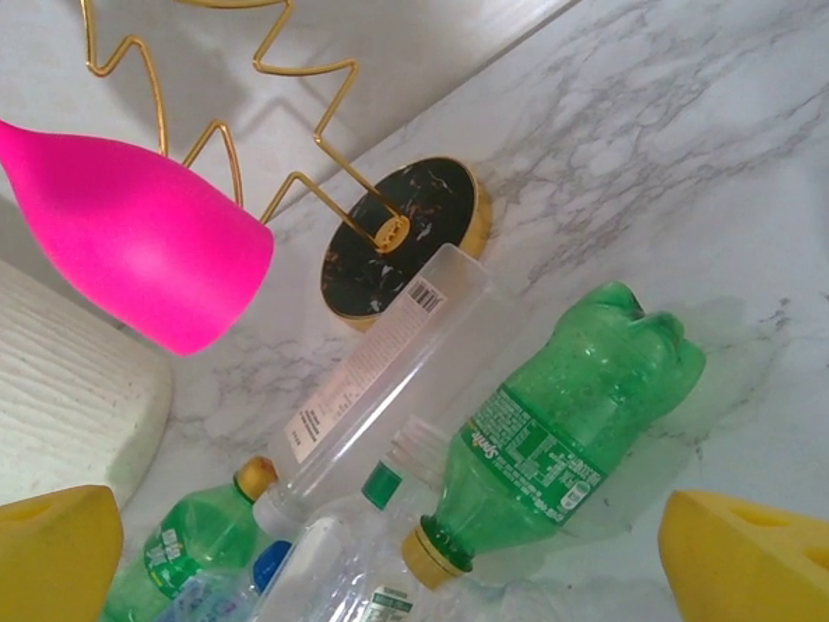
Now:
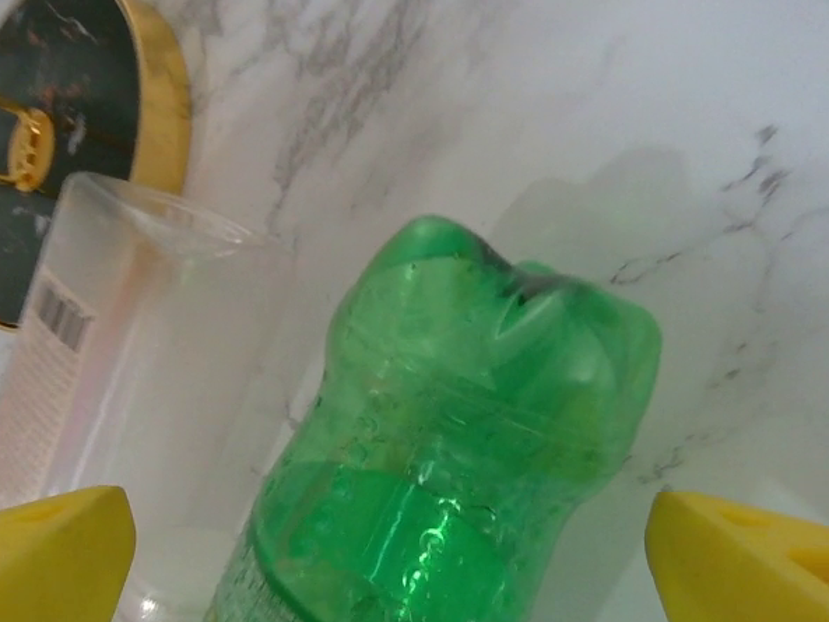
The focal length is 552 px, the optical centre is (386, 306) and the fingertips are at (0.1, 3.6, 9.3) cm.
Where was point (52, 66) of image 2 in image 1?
[420, 198]
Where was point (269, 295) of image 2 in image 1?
[510, 327]
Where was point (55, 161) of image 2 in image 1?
[404, 242]
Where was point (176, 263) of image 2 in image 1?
[485, 288]
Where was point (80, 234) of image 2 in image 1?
[443, 266]
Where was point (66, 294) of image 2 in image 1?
[431, 288]
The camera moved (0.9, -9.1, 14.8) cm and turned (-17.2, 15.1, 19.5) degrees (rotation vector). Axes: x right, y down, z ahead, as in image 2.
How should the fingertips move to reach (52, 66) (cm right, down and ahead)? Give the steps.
Match in image 1: (420, 198)
Lens distortion: small
Without the rotation = (420, 198) rotated by (17.2, -15.1, -19.5) degrees = (195, 26)
Disparity in x = 195 - 52 = 143 px
Pixels from centre = 195 - 386 = -191 px
Depth = (focal length × move right - pixels from centre × move ahead) / disparity = (552 × 0.9 - (-191) × 14.8) / 143 = (496.8 - (-2826.8)) / 143 = 3323.6 / 143 = 23.2 cm
Right of the camera ≈ -14.2 cm
Down from the camera ≈ -10.3 cm
From the fingertips = (right, down, depth) - fingertips = (-14.2, -10.3, 23.2) - (0.1, 3.6, 9.3) = (-14.3, -13.9, 13.9) cm
Between the fingers? no
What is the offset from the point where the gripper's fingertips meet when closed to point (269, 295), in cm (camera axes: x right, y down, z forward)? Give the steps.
Match in image 1: (510, 327)
Lens distortion: small
Without the rotation = (510, 327) rotated by (17.2, -15.1, -19.5) degrees = (337, 143)
Disparity in y = 143 - 295 = -152 px
Pixels from centre = 143 - 306 = -163 px
Depth = (focal length × move down - pixels from centre × move ahead) / disparity = (552 × (-9.1) - (-163) × 14.8) / (-152) = (-5023.2 - (-2412.4)) / (-152) = -2610.8 / (-152) = 17.2 cm
Right of the camera = (x - centre x) × depth / focal length = (269 - 386) × 17.2 / 552 = -3.6 cm
Down from the camera = (y - centre y) × depth / focal length = (295 - 306) × 17.2 / 552 = -0.3 cm
From the fingertips = (right, down, depth) - fingertips = (-3.6, -0.3, 17.2) - (0.1, 3.6, 9.3) = (-3.7, -3.9, 7.9) cm
Between the fingers? no
